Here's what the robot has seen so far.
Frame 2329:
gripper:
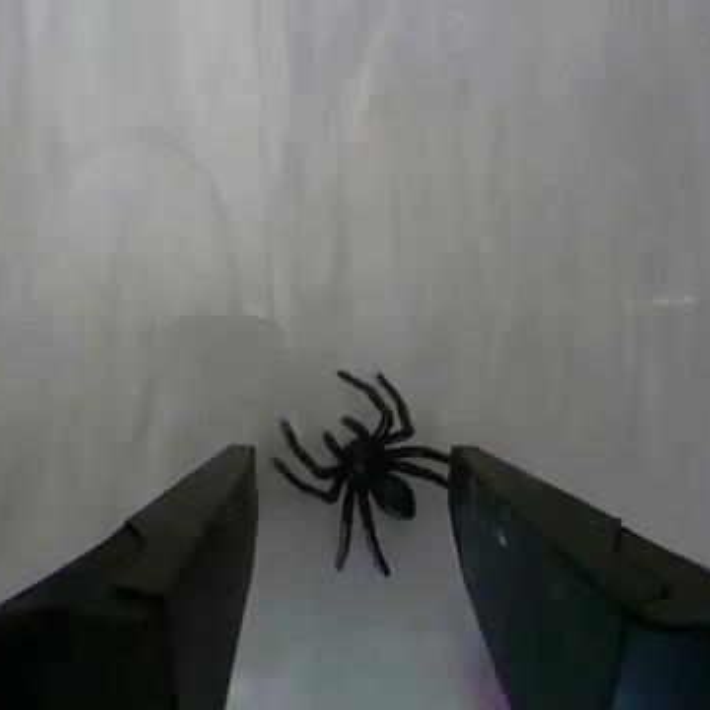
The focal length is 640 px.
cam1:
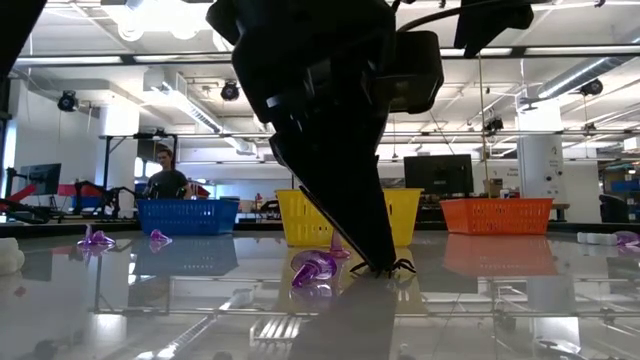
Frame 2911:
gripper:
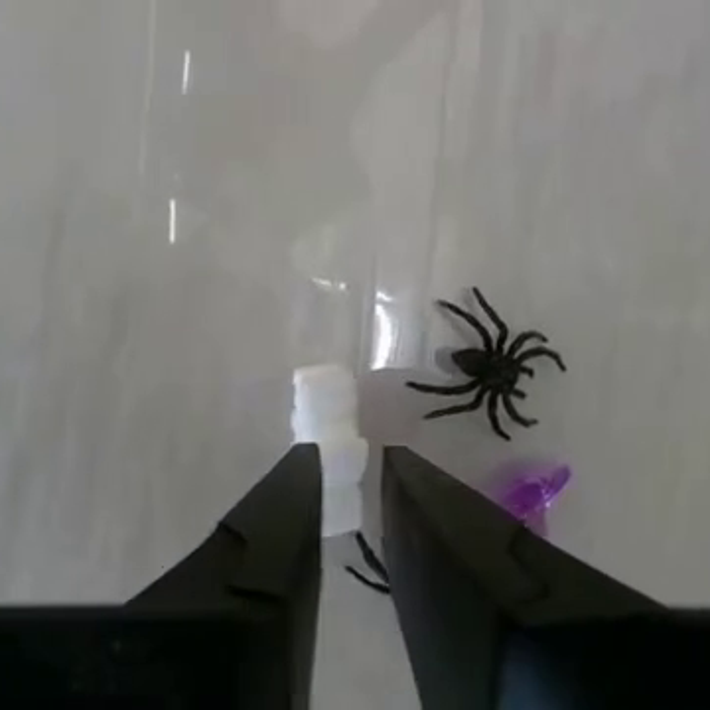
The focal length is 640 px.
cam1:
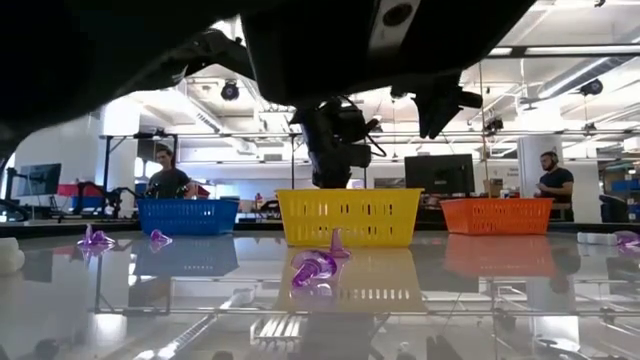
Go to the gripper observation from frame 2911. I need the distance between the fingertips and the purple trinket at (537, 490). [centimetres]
Around 5.6 cm to the purple trinket at (537, 490).
